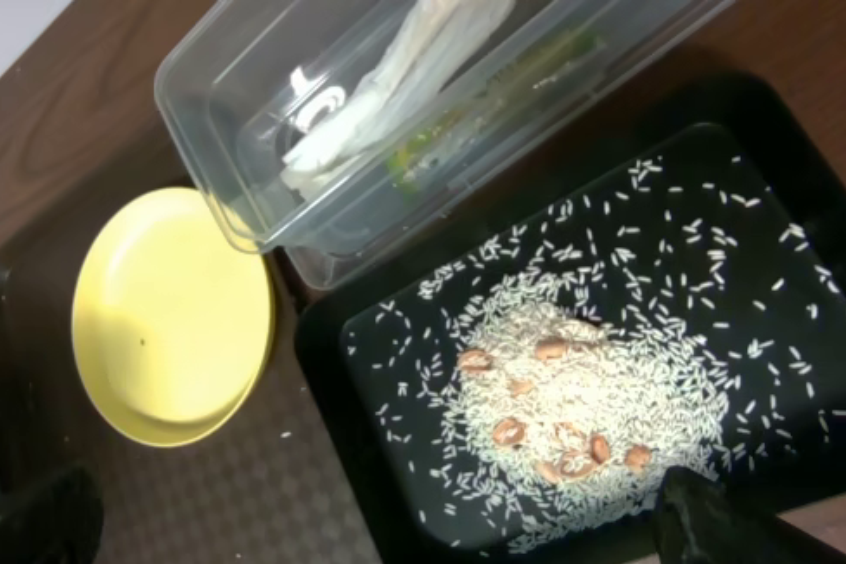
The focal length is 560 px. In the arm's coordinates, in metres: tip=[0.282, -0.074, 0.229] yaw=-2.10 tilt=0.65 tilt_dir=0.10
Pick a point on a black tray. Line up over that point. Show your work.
Black tray: at (727, 115)
Going straight down, the gripper lands at: (546, 406)
Gap right in the image ≈ 0.089 m
Gap up in the image ≈ 0.146 m
Image right, in the arm's axes = (cos(yaw), sin(yaw)) = (cos(-2.10), sin(-2.10)) = (-0.505, -0.863)
Image up, in the arm's axes = (-sin(yaw), cos(yaw)) = (0.863, -0.505)
Move = gap right · image right + gap up · image up = 0.089 · (-0.505, -0.863) + 0.146 · (0.863, -0.505) = (0.081, -0.151) m
Goal = tip + move = (0.282, -0.074) + (0.081, -0.151) = (0.363, -0.225) m
Distance to move = √(0.081² + (-0.151)²) = 0.171 m
Already lined up (within 0.02 m)? 0.171 ≥ 0.02, so no
